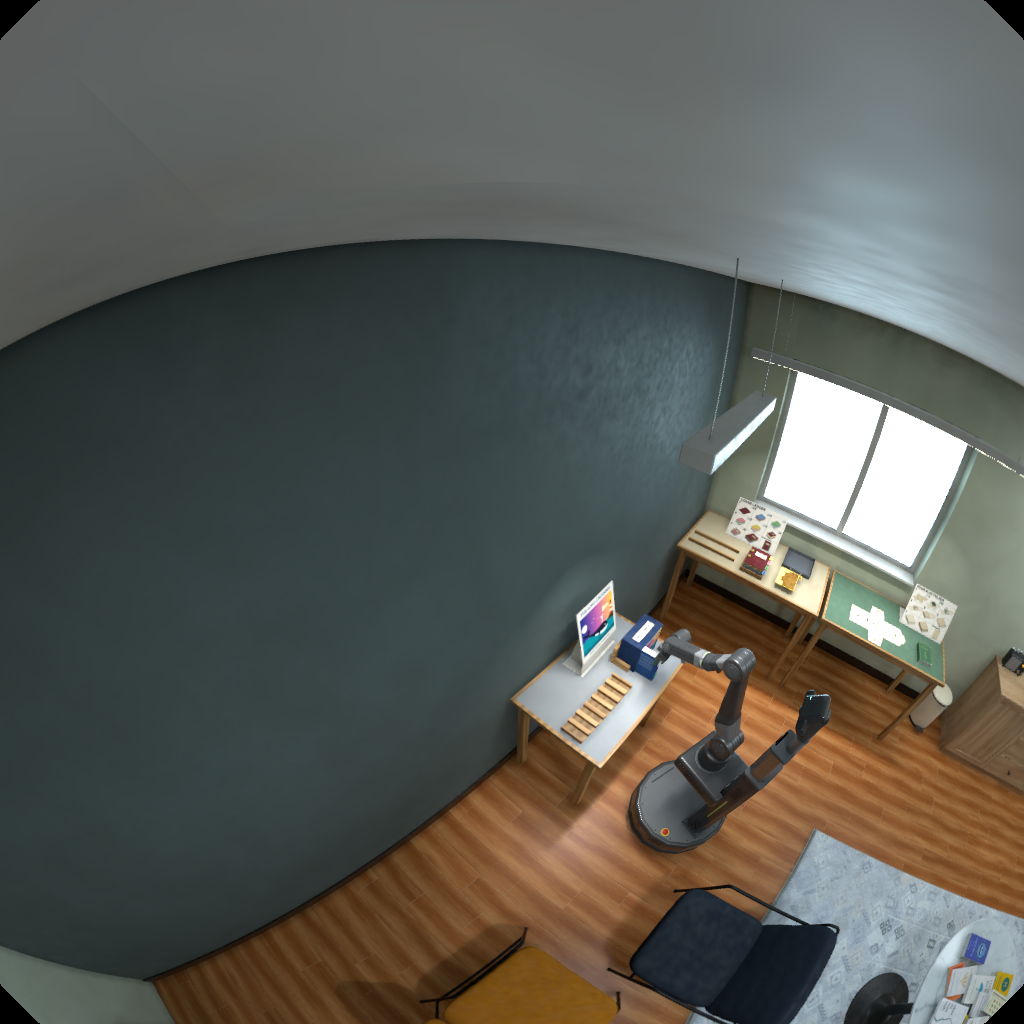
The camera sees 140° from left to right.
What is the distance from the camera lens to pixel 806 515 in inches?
107.98

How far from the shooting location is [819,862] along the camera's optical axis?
1399 millimetres

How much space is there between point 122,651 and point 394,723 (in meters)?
0.944

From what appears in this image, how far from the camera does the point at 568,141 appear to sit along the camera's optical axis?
0.437 feet

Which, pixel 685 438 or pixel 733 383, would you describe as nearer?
pixel 685 438

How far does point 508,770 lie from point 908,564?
10.695 feet

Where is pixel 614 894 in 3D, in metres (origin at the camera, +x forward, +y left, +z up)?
(1.528, -0.545, -2.033)

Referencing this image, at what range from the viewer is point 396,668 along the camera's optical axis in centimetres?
117.8

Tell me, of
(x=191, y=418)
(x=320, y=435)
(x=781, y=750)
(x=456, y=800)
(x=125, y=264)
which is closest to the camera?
(x=125, y=264)

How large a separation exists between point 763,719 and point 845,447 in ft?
6.674

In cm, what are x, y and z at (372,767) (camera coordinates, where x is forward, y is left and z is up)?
(129.0, 51.3, -94.0)

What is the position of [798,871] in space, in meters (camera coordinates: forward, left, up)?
(1.398, -1.689, -2.120)

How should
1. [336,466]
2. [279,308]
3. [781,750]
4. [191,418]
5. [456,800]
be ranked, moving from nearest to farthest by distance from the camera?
[191,418], [279,308], [336,466], [781,750], [456,800]

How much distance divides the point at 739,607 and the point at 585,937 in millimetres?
2897

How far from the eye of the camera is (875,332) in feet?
5.771

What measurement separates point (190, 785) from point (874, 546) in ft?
13.194

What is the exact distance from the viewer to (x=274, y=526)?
2.408 ft

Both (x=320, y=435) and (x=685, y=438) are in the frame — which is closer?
(x=320, y=435)

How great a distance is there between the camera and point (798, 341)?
2185mm

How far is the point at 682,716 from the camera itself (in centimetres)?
248.0

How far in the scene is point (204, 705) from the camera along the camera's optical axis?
71.5 centimetres

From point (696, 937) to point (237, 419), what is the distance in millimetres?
2436

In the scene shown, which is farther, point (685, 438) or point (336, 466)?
point (685, 438)
